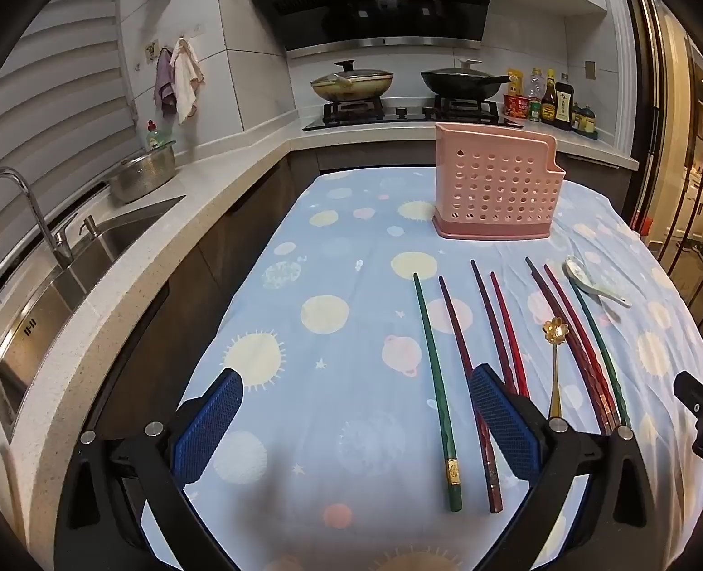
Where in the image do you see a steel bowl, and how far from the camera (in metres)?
(143, 173), 0.589 metres

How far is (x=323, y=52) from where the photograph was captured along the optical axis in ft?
3.133

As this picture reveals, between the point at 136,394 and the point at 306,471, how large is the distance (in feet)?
0.847

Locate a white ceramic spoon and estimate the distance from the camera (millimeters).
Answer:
(589,282), 253 millimeters

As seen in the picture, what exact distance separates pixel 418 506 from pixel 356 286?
22.3 centimetres

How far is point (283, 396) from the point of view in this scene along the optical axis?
0.214 metres

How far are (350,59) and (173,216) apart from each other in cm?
112.3

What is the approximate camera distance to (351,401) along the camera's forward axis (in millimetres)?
205

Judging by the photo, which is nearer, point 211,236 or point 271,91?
point 211,236

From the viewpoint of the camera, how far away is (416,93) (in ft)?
3.471

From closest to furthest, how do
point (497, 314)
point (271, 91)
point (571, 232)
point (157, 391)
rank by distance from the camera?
point (497, 314), point (157, 391), point (571, 232), point (271, 91)

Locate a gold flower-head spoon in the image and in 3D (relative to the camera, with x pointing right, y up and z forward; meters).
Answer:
(554, 350), at (0.190, -0.061, 0.205)

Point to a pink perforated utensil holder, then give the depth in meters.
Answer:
(496,191), 0.300 meters

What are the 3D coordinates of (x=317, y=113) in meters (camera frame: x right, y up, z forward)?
(-0.166, 0.841, 1.174)

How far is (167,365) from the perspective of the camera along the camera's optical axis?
12.88 inches

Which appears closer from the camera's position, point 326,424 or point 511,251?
point 326,424

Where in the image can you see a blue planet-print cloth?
(336, 273)

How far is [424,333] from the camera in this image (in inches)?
9.66

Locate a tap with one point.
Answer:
[61, 251]

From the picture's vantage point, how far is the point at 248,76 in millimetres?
703

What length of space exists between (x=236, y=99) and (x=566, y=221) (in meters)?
0.913

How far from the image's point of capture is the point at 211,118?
27.80 inches

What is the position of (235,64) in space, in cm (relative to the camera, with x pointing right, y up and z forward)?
(-36.6, 69.1, 61.1)
